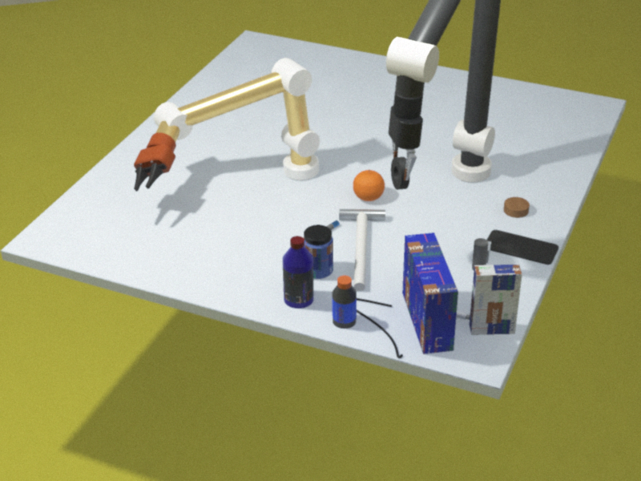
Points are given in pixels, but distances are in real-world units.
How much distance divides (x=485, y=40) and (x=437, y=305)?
0.728 meters

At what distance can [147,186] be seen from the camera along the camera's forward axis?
2564 mm

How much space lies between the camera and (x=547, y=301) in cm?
353.5

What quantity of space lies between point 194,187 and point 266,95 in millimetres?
308

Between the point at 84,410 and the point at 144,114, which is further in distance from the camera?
the point at 144,114

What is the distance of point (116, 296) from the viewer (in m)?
3.580

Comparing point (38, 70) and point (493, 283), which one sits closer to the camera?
point (493, 283)

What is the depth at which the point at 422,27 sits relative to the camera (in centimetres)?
225.5

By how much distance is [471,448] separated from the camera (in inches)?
119.30

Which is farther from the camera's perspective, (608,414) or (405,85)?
(608,414)

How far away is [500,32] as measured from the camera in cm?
511.2

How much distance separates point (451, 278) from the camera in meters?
2.229

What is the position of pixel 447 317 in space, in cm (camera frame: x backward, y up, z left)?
(-223.1, -15.3, -25.4)

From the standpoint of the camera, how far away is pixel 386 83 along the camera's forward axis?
3.225 metres

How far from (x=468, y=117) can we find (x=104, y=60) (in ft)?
8.559

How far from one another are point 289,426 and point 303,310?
797 mm

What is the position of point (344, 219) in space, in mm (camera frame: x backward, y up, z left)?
(-2660, 51, -56)
